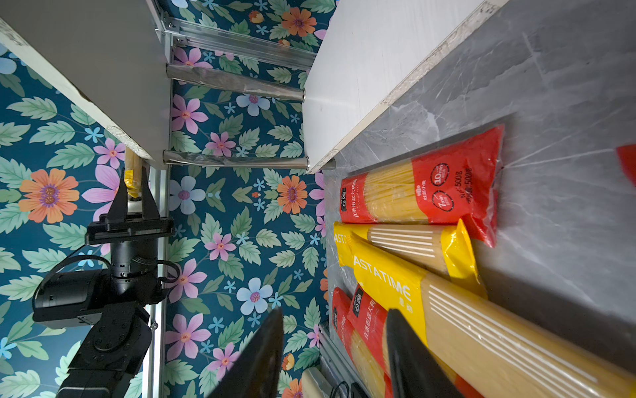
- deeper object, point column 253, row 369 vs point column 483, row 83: point column 483, row 83
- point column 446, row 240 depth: 20.7 cm
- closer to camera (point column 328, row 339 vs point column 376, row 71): point column 376, row 71
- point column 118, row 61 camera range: 25.0 cm
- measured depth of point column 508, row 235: 18.7 cm
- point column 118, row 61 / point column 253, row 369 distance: 34.4 cm
